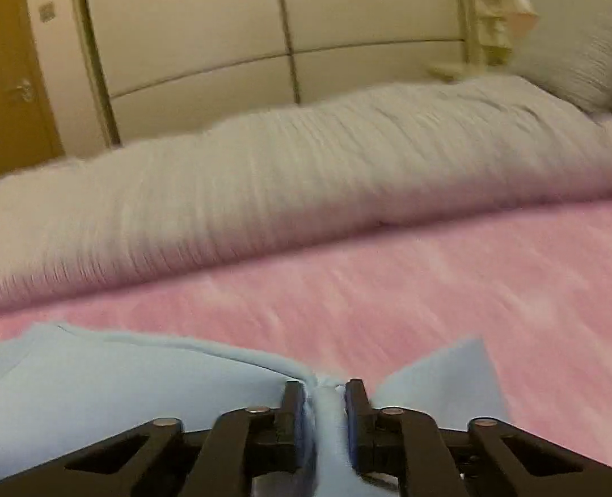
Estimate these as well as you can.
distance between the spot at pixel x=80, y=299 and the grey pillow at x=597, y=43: 108 cm
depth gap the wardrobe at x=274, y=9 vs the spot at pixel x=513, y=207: 101 cm
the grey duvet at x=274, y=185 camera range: 66 cm
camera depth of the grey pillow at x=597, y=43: 62 cm
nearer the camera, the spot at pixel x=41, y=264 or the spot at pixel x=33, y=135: the spot at pixel x=41, y=264
